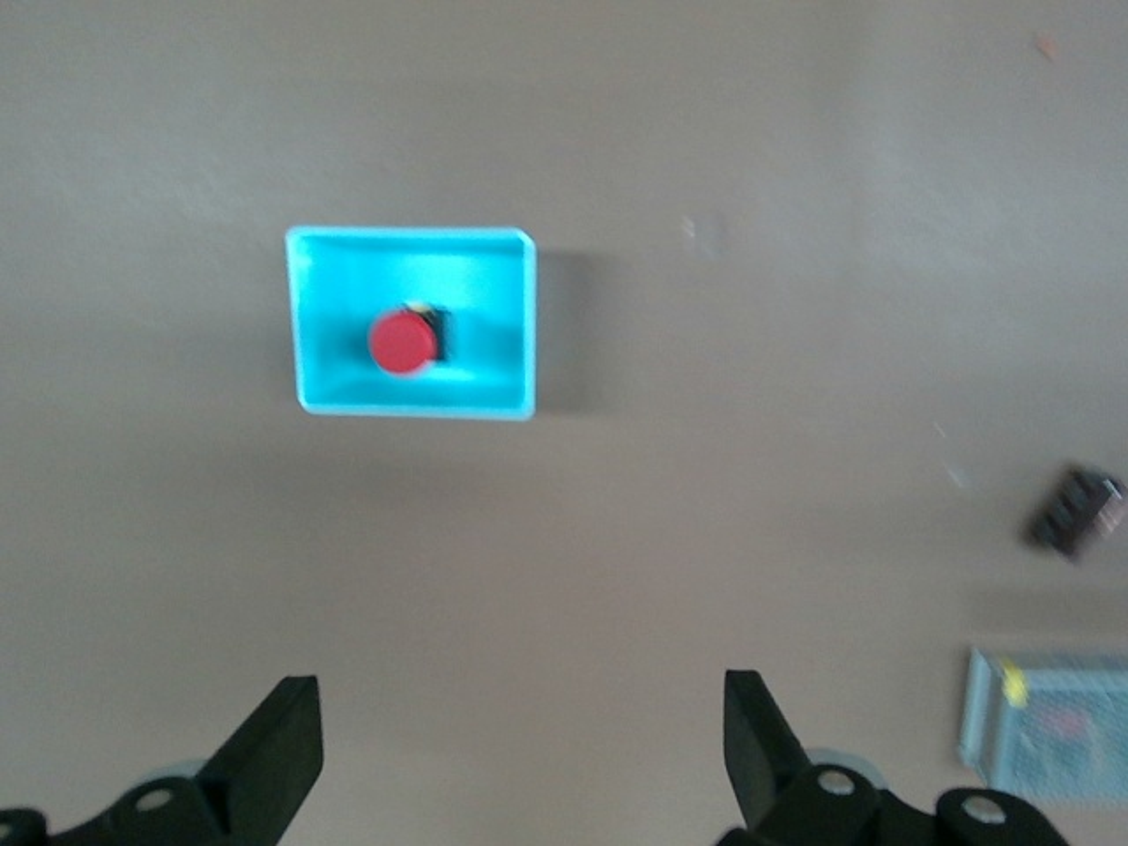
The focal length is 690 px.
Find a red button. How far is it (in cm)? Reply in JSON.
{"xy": [400, 339], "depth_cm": 39.5}
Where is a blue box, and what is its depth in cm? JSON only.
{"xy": [355, 277], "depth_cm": 46.7}
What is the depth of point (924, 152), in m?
0.43
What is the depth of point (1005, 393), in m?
0.46
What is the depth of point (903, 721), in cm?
52.0
